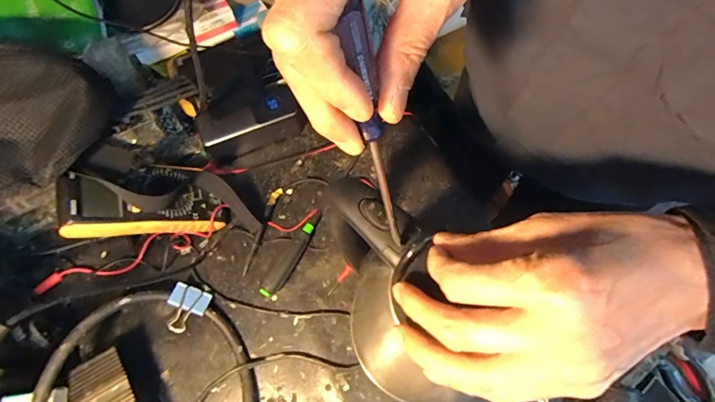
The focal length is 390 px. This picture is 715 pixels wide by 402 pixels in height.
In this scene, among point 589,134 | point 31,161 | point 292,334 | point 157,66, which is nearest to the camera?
point 589,134

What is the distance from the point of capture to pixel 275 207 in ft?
1.684

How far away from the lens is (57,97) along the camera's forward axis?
35.6 centimetres

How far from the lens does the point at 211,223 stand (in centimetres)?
48.2

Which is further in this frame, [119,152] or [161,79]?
[161,79]

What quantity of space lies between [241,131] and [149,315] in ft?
0.820

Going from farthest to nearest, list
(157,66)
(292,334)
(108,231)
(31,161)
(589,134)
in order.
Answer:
(157,66) > (292,334) > (108,231) > (31,161) > (589,134)

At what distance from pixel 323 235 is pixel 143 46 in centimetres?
34.6

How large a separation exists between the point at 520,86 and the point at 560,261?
216 mm

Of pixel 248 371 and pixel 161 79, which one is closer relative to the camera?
pixel 248 371

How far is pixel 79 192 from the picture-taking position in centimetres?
39.7

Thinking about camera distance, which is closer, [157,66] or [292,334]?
[292,334]

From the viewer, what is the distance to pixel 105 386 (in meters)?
0.390

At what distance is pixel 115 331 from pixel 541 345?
0.473 meters

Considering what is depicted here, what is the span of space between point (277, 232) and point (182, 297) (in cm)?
13.1

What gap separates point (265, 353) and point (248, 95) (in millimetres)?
316

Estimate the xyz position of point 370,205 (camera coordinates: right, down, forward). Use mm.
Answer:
(10, 3, 287)

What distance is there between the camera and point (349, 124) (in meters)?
0.181

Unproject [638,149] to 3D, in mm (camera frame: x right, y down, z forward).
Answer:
(204, -37, 285)

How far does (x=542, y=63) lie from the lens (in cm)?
30.3

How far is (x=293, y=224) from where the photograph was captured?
1.658ft

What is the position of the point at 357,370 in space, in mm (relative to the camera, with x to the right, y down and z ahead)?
(0, 189, 438)

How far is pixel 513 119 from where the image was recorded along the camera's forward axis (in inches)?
15.93
